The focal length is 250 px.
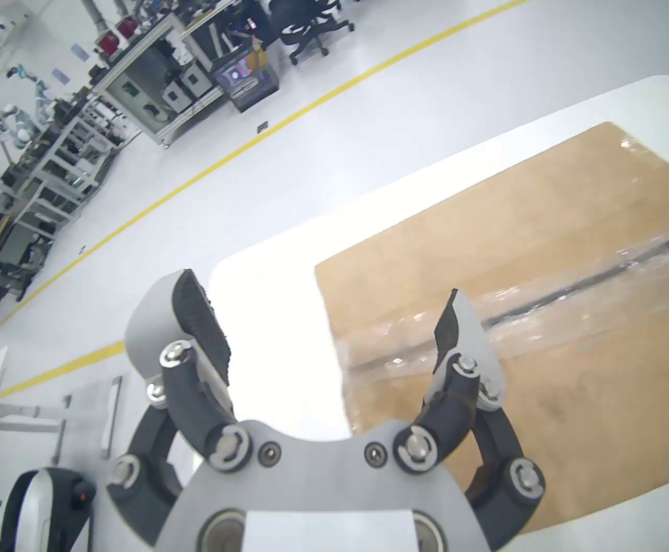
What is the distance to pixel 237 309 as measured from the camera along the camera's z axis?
1.723 ft

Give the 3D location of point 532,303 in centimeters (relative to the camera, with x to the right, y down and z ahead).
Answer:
(14.5, 1.8, 17.0)

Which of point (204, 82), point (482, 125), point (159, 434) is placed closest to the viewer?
point (159, 434)

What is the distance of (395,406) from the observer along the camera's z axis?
18.1 centimetres

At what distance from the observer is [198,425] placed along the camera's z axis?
0.06 m

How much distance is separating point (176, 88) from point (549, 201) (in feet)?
11.42

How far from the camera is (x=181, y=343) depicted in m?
0.08

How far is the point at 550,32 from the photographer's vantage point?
1201 mm

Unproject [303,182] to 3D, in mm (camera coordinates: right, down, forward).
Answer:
(-141, -597, 1553)

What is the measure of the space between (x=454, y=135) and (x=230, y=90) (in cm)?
211.7

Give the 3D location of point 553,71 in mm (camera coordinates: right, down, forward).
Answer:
(1129, -1029, 1099)

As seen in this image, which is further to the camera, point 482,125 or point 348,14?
point 348,14

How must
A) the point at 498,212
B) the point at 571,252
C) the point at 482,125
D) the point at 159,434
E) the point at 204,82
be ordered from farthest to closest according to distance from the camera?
the point at 204,82 → the point at 482,125 → the point at 498,212 → the point at 571,252 → the point at 159,434

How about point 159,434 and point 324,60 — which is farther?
point 324,60

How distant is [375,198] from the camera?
485 mm

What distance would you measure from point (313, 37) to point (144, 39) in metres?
1.65

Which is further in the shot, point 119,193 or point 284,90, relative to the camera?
point 119,193

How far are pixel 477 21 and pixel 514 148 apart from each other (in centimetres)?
196.5

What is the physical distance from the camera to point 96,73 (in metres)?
2.42

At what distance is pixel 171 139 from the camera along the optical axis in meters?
3.01

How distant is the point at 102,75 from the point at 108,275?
2107 millimetres

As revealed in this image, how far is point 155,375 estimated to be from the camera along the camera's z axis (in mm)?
85

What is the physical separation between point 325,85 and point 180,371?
2.40m
